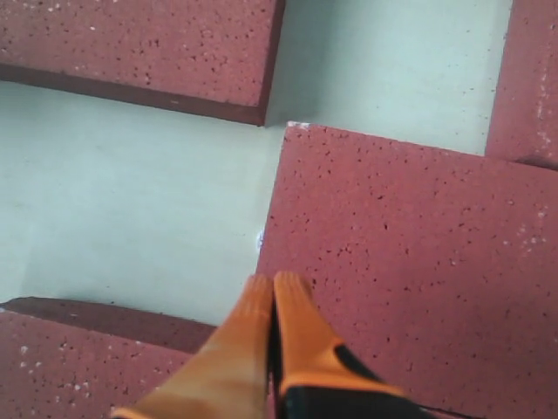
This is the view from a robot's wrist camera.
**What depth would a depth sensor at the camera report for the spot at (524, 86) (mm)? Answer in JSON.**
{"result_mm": 217}

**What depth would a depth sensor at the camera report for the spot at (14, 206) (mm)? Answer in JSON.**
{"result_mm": 260}

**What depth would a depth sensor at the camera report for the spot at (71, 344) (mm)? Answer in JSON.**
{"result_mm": 205}

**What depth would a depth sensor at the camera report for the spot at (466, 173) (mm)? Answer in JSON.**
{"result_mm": 203}

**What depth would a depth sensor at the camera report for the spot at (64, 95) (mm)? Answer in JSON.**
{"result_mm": 262}

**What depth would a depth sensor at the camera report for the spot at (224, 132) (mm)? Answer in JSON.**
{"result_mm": 258}

